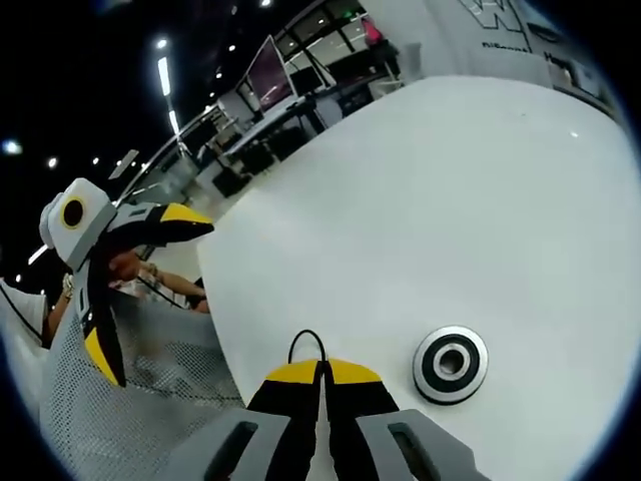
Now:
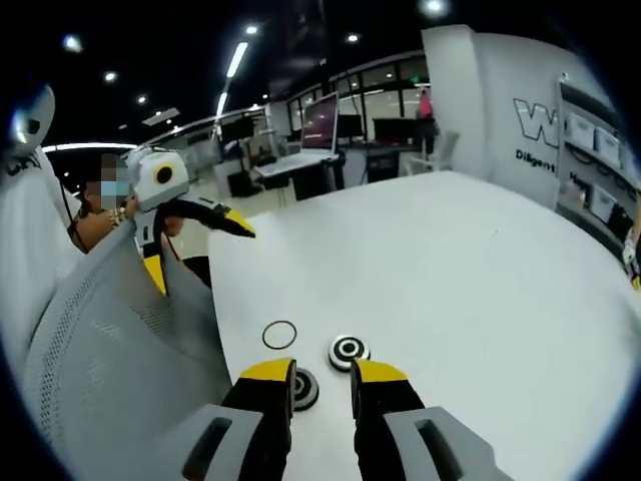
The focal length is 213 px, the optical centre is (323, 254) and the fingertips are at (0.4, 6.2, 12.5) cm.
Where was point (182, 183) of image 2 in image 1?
[102, 211]
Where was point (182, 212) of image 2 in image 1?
[124, 244]
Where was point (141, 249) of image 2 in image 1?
[82, 324]
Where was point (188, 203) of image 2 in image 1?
[120, 230]
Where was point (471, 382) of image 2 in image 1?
out of view
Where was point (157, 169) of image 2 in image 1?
[62, 212]
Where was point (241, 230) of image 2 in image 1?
[194, 227]
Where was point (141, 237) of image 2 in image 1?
[79, 308]
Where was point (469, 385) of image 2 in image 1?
out of view
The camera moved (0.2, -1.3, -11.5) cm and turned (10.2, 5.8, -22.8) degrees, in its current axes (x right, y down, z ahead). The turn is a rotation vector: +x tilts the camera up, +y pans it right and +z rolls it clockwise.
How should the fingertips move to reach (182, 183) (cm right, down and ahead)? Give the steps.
Same point in image 1: (102, 211)
Lens distortion: too large to triangulate
Estimated depth: about 22.2 cm
Right of the camera: about -18.4 cm
Down from the camera: about -9.3 cm
Offset = (right, down, depth) - fingertips = (-18.4, -9.3, 22.2) - (0.4, 6.2, 12.5) = (-18.8, -15.5, 9.7) cm
Would the fingertips close on that exact spot? no
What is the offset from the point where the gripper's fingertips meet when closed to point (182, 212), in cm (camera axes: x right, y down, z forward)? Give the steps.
Same point in image 1: (124, 244)
Lens distortion: too large to triangulate
Estimated depth: about 24.2 cm
Right of the camera: about -19.3 cm
Down from the camera: about -5.8 cm
Offset = (right, down, depth) - fingertips = (-19.3, -5.8, 24.2) - (0.4, 6.2, 12.5) = (-19.7, -12.0, 11.7) cm
Would the fingertips close on that exact spot? no
